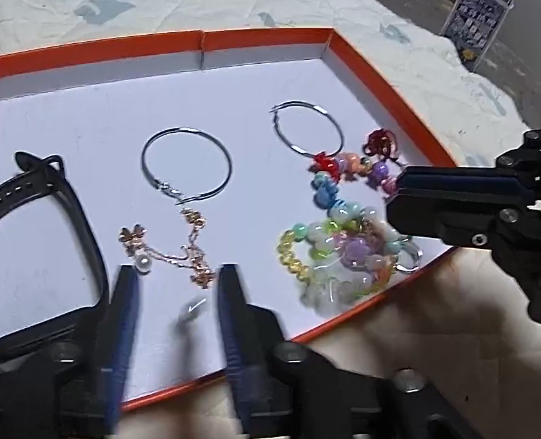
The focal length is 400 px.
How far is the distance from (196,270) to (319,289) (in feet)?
0.196

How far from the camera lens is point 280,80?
0.274 m

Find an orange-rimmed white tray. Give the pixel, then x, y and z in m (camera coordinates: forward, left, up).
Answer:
(62,59), at (0.192, 0.118, 0.092)

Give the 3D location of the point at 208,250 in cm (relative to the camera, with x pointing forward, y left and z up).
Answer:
(18.2, 2.8, -1.4)

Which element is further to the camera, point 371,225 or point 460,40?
point 460,40

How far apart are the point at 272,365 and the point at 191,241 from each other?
108 mm

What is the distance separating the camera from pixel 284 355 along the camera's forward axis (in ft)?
0.273

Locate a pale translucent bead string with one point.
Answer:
(339, 259)

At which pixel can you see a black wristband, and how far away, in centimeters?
(23, 233), 15.3 centimeters

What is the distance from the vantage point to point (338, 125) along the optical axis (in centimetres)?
26.5

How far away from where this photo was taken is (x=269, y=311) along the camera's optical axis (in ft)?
0.332

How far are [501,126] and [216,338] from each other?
335 mm

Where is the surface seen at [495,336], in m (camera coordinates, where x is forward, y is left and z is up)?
(0.208, -0.141, -0.074)

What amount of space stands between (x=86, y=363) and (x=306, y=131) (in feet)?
0.671

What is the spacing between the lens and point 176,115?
0.730 feet

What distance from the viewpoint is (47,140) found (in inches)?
7.20

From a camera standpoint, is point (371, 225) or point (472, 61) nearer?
point (371, 225)

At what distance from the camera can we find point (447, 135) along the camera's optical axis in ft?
0.983

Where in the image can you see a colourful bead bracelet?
(345, 175)

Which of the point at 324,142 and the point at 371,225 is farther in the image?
the point at 324,142

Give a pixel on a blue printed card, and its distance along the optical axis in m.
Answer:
(484, 0), 0.351 m

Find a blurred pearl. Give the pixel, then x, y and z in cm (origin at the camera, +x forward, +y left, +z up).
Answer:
(192, 309), at (16.5, 3.2, -3.9)

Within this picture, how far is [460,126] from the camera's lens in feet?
1.016
